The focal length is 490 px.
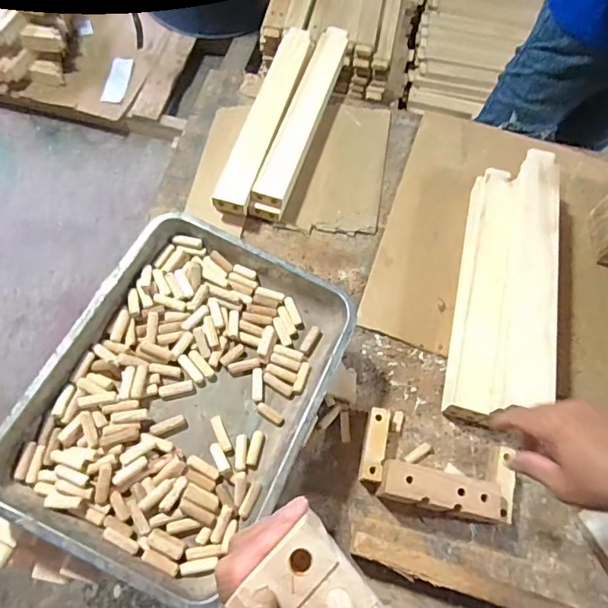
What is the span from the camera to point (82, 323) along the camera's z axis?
1.868 ft

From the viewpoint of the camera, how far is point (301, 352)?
2.057 ft

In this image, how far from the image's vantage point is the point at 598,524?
2.097 feet

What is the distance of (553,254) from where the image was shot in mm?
692

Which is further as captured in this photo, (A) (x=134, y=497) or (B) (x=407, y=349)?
(B) (x=407, y=349)

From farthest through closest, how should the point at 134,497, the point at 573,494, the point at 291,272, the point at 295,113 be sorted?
the point at 295,113 > the point at 291,272 > the point at 134,497 > the point at 573,494

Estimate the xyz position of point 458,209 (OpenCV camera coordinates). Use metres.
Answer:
(0.266, -0.163, 0.844)

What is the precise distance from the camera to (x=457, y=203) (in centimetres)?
84.9

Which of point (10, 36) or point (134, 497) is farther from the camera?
point (10, 36)

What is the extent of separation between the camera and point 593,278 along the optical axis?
78.6 centimetres

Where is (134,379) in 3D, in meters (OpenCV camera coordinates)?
(-0.198, 0.088, 0.574)

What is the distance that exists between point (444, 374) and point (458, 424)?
0.074 m

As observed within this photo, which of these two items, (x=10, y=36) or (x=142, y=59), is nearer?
(x=10, y=36)

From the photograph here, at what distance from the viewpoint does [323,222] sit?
2.682 ft

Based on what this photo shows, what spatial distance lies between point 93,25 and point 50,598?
1.861 metres

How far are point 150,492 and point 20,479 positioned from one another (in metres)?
0.135

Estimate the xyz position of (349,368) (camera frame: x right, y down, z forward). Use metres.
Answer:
(0.066, 0.095, 0.716)

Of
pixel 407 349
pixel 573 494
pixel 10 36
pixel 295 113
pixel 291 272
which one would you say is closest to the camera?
pixel 573 494

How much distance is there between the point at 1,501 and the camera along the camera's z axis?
499 mm

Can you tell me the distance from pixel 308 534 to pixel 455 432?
1.653 feet

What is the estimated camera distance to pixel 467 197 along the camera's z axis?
85.0 cm

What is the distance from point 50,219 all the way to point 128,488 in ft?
4.349

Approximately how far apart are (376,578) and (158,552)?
0.276 meters
